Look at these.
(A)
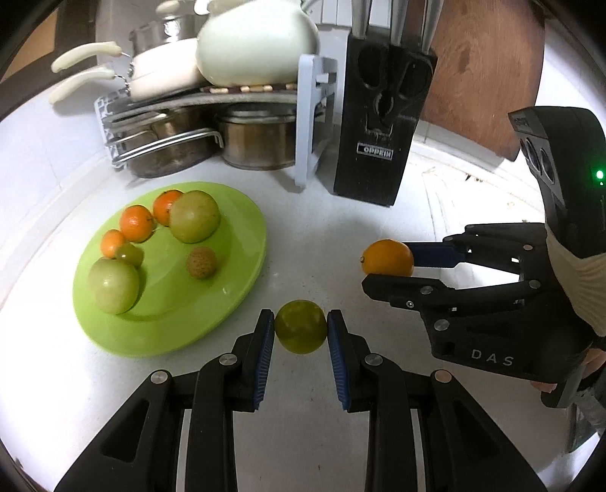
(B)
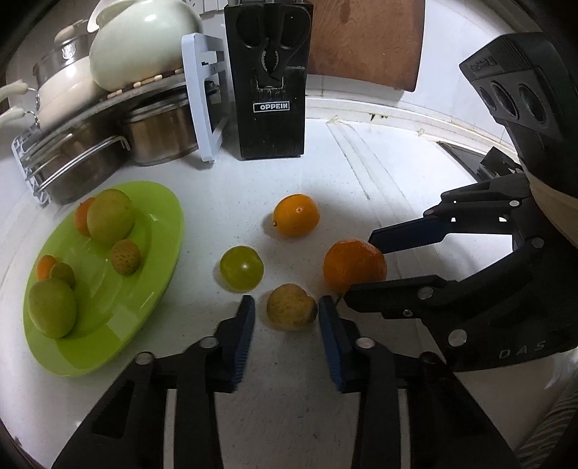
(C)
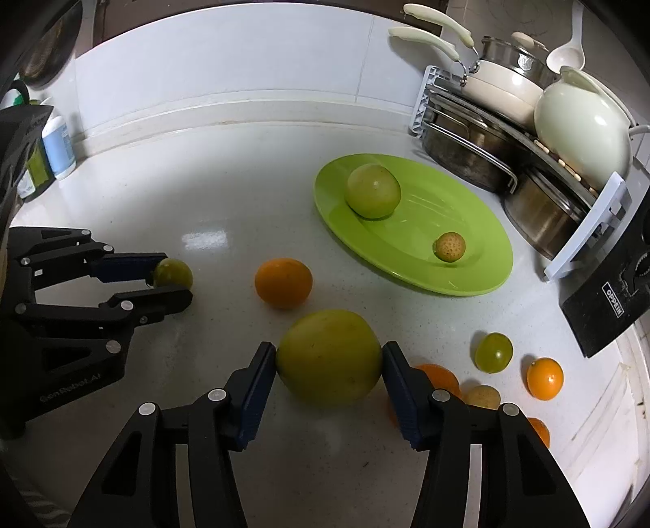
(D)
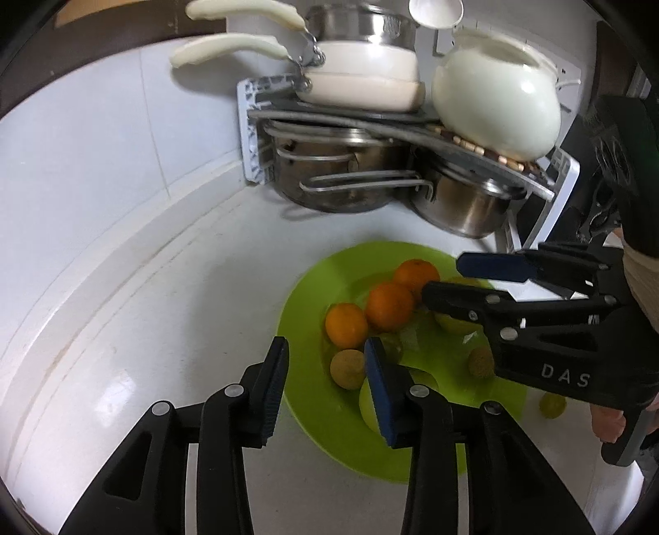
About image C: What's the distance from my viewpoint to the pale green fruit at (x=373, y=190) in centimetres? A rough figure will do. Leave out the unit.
20

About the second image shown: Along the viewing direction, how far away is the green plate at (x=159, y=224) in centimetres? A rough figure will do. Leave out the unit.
17

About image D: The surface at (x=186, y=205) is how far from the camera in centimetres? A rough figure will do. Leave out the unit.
28

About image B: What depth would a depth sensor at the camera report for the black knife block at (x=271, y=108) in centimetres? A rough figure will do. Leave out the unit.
22

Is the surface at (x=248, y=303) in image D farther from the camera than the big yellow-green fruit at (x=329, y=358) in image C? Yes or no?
yes

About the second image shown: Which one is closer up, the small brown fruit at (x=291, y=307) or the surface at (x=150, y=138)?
small brown fruit at (x=291, y=307)

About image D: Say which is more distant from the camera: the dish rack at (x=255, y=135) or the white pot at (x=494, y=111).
dish rack

